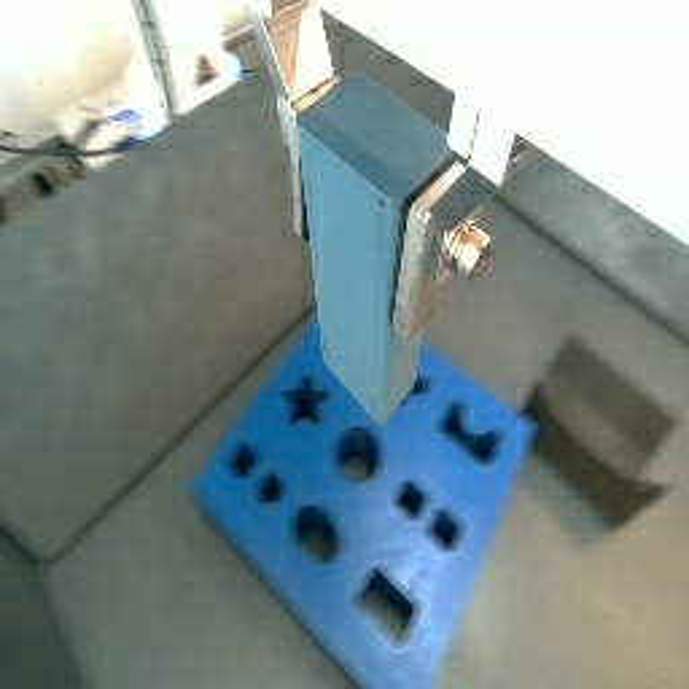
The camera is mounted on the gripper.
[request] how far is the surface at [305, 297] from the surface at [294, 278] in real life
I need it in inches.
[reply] about 0.9 in
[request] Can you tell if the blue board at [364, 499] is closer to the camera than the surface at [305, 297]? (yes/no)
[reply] yes
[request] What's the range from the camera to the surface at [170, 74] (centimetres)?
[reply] about 52.1 cm
